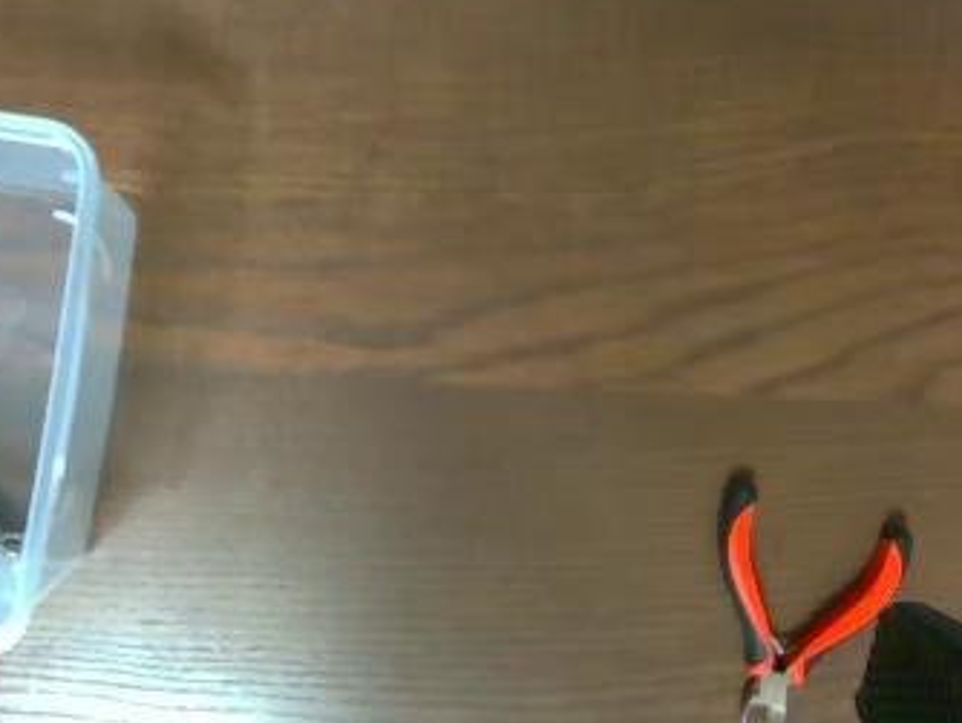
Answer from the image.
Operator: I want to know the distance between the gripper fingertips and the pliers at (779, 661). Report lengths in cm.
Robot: approx. 36.7 cm
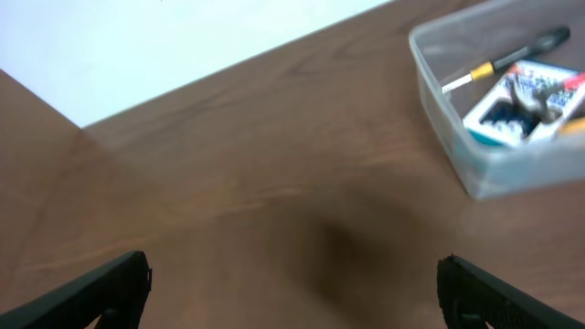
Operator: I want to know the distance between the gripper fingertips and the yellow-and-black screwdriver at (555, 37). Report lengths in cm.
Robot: approx. 40.9 cm
